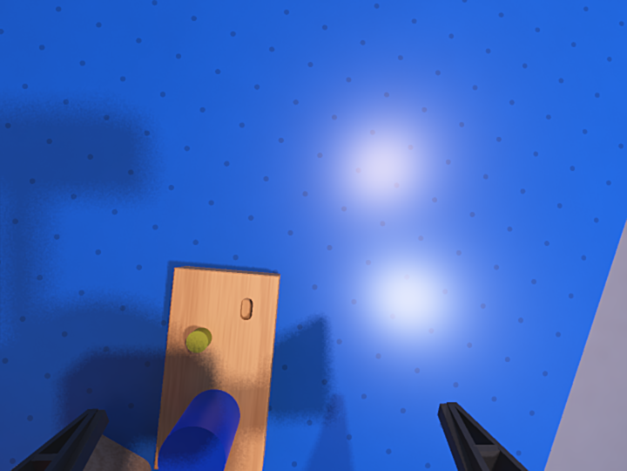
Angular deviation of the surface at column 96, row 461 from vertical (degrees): 0
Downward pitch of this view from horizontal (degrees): 86
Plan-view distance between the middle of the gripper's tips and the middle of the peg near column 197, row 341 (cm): 4
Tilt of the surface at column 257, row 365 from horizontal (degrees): 0
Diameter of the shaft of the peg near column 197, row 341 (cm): 1
